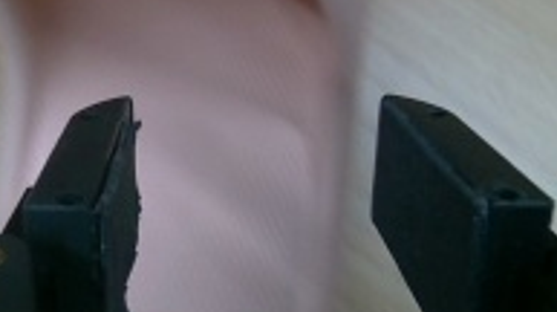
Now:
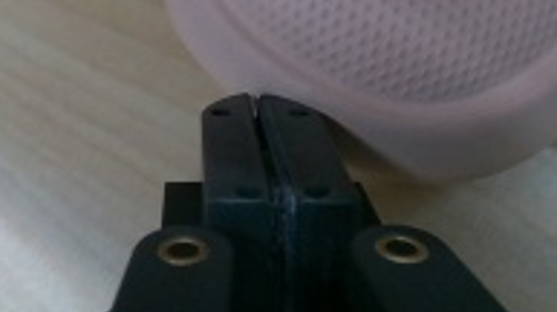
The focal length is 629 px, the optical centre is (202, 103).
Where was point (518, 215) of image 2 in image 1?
[206, 28]
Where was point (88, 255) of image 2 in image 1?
out of view
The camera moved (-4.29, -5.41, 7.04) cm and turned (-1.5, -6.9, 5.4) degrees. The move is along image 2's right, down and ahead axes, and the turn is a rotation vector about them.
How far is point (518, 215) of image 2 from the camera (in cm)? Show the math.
Match in image 1: (206, 28)
Lens distortion: small
Corrected for the turn = (206, 28) rotated by (1.5, 6.9, -5.4) degrees = (274, 7)
Disparity in x = 274 − 518 = -244 px
Pixels from centre = 274 − 202 = 72 px
Depth = (focal length × move right − pixels from centre × move ahead) ÷ disparity = (629 × (-4.29) − 72 × 7.04) ÷ (-244) = (-2698.41 − 506.88) ÷ (-244) = -3205.29 ÷ (-244) = 13.1 cm
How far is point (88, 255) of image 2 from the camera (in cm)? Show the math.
Match in image 1: out of view, so can't triangulate
Estimated depth ≈ 14.1 cm
